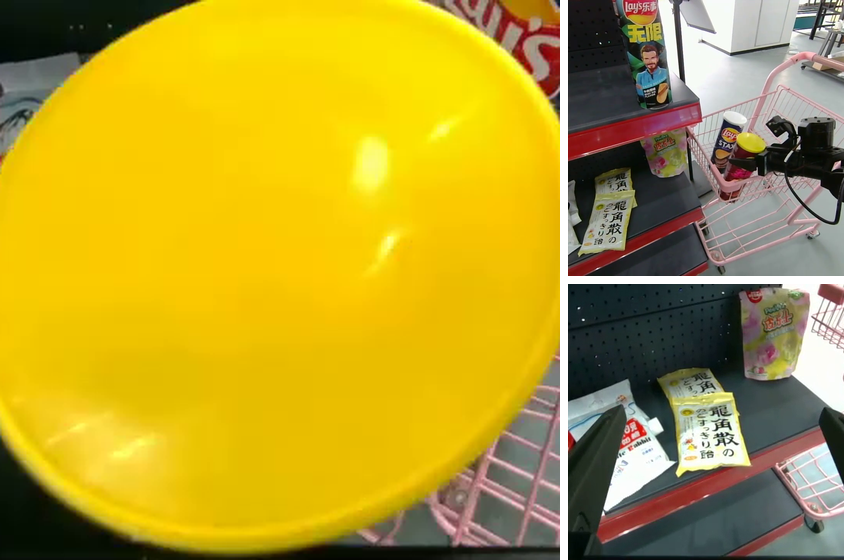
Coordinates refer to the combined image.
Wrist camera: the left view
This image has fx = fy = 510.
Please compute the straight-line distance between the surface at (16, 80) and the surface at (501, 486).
That's roughly 81.8 centimeters.

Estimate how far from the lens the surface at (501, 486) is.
Depth: 69.1 centimeters.

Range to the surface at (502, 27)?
Looks like 11.0 centimeters.

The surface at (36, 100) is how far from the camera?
I'd say 62.4 centimeters.

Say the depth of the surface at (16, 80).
The camera is 64.9 centimeters from the surface at (16, 80).

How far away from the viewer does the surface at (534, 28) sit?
I'd say 10.6 centimeters.

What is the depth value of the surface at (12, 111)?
The surface at (12, 111) sits about 63.5 centimeters away.

